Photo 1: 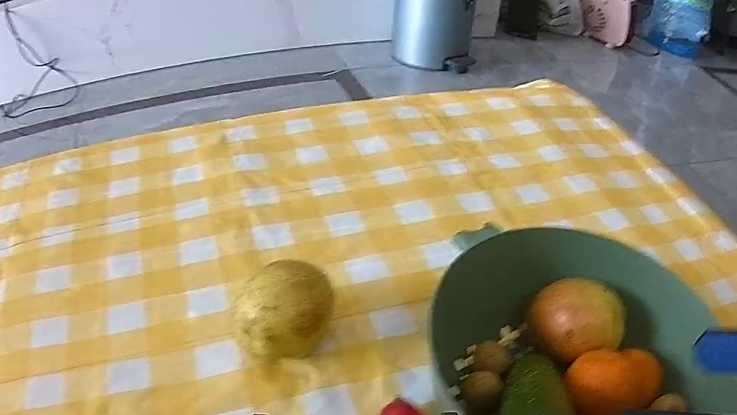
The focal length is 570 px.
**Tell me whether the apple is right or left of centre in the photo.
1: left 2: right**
2: right

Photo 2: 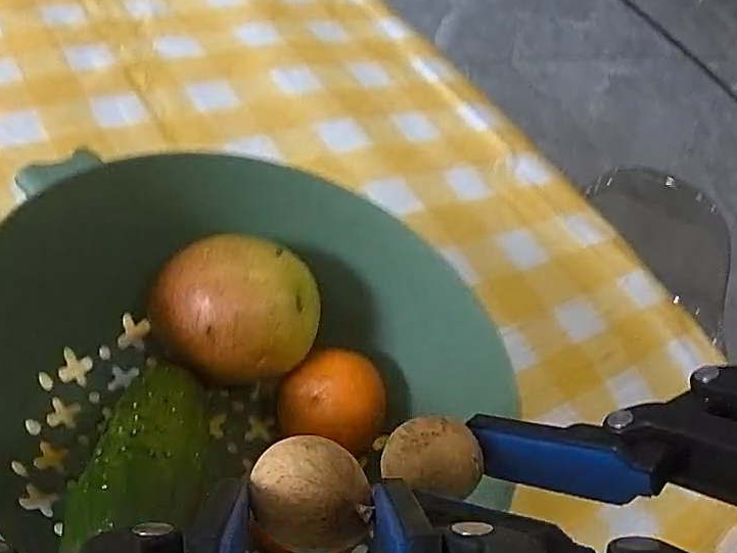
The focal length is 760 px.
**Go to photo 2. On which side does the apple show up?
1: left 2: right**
1: left

